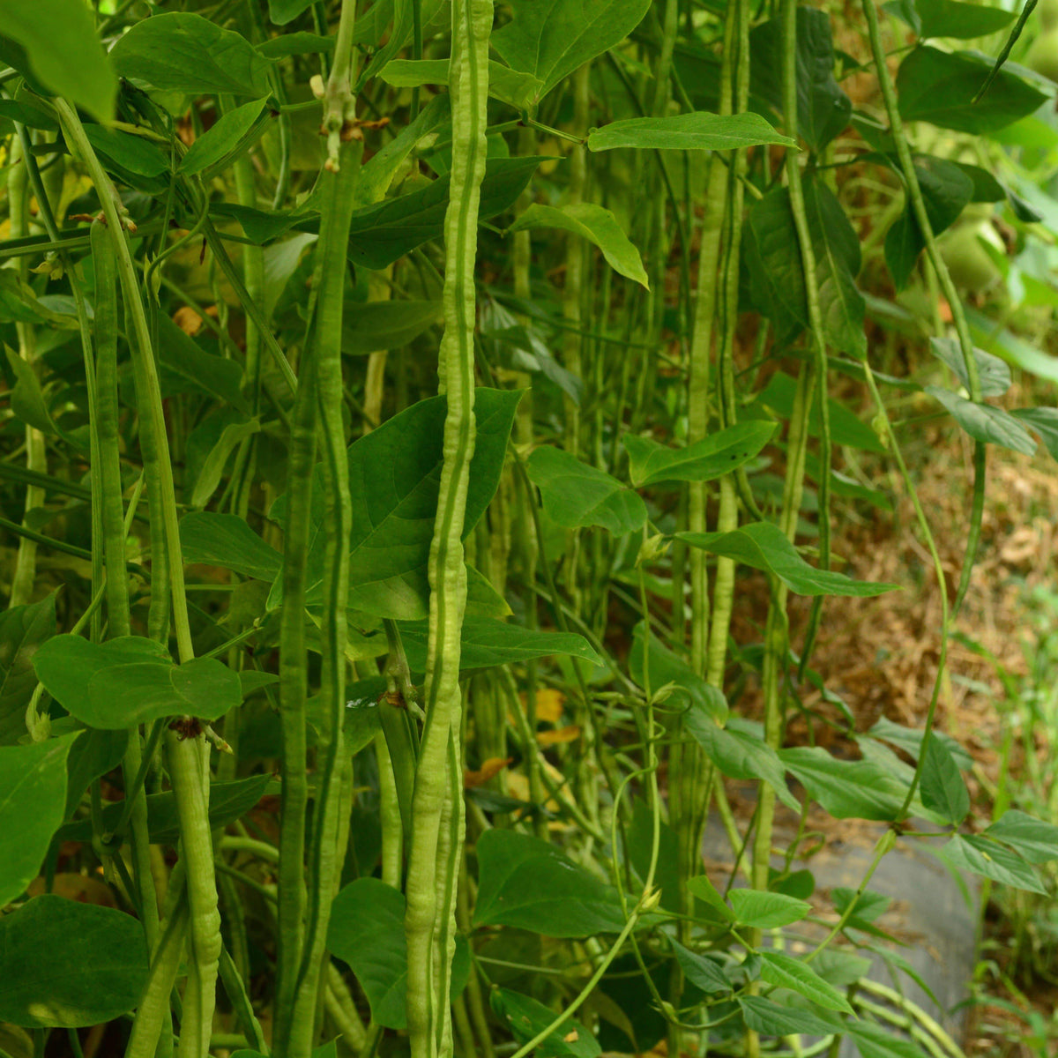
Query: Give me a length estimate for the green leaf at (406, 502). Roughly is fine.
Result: 122 mm
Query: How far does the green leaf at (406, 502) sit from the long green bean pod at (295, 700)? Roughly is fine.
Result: 100 mm
